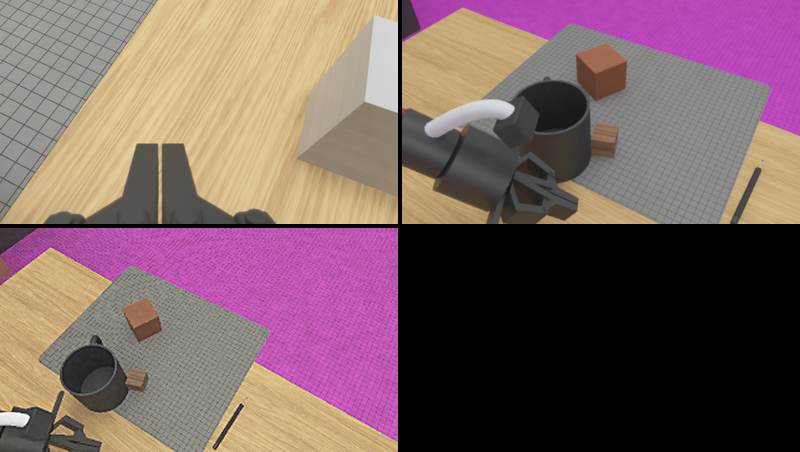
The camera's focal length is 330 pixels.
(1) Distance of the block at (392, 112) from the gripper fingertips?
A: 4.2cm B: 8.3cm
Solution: B: 8.3cm
